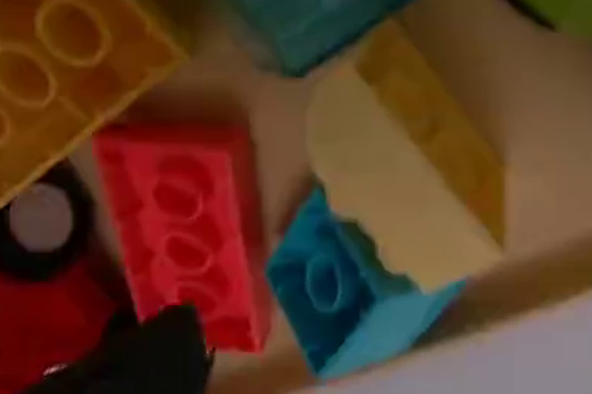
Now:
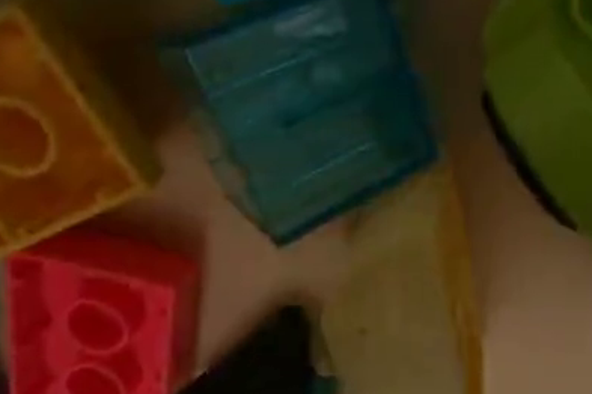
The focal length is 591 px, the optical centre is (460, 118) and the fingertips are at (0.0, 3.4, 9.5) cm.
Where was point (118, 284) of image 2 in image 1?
[184, 159]
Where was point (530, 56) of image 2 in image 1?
out of view
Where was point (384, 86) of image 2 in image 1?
out of view
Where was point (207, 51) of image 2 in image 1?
out of view
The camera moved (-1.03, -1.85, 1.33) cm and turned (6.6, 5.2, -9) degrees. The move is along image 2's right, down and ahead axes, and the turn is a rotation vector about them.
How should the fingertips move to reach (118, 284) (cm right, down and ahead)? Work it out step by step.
In image 1: (184, 159)
Lens distortion: small
Corrected for the turn = (184, 159) rotated by (-6.6, -5.2, 9) degrees = (103, 181)
Disparity in y = 181 - 284 = -103 px
Pixels from centre = 181 - 118 = 63 px
Depth = (focal length * move down - pixels from centre * move ahead) / disparity = (591 * (-1.85) - 63 * 1.33) / (-103) = (-1093.35 - 83.79) / (-103) = -1177.14 / (-103) = 11.4 cm
Right of the camera = (x - centre x) * depth / focal length = (118 - 460) * 11.4 / 591 = -6.6 cm
Down from the camera = (y - centre y) * depth / focal length = (284 - 118) * 11.4 / 591 = 3.2 cm
Offset = (right, down, depth) - fingertips = (-6.6, 3.2, 11.4) - (0.0, 3.4, 9.5) = (-6.6, -0.2, 1.9) cm
Between the fingers? no
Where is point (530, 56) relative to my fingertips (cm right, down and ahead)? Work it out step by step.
In image 1: out of view, so can't triangulate
Estimated depth ~ 7.9 cm
Right of the camera = (x - centre x) * depth / focal length = (530 - 460) * 7.9 / 591 = 0.9 cm
Down from the camera = (y - centre y) * depth / focal length = (56 - 118) * 7.9 / 591 = -0.8 cm
Offset = (right, down, depth) - fingertips = (0.9, -0.8, 7.9) - (0.0, 3.4, 9.5) = (0.9, -4.2, -1.6) cm
Between the fingers? no
